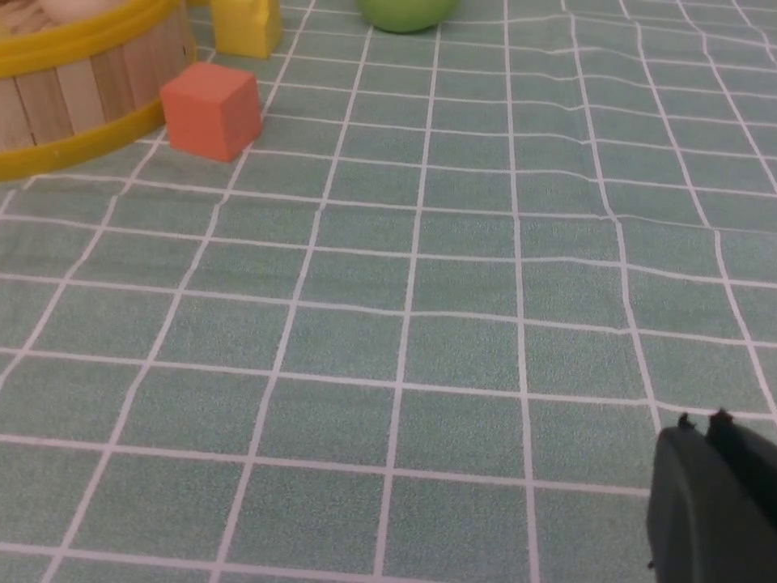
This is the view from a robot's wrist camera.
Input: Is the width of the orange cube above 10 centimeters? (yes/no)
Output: No
